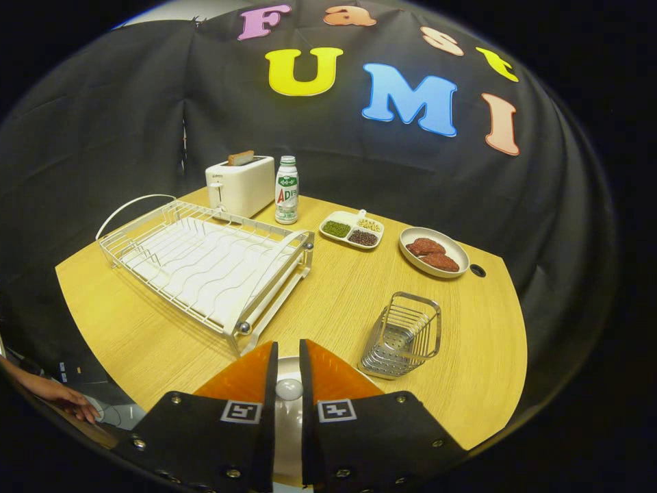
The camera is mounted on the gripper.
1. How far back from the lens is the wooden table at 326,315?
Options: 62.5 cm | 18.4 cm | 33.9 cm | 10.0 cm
33.9 cm
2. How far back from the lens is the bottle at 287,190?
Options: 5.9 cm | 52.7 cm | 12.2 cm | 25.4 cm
52.7 cm
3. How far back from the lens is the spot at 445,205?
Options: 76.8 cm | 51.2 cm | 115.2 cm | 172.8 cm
76.8 cm
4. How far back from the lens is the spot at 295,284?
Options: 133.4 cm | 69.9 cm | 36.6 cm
36.6 cm
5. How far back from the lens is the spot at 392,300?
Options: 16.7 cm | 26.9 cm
26.9 cm
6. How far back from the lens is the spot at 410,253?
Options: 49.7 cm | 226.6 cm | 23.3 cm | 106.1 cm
49.7 cm
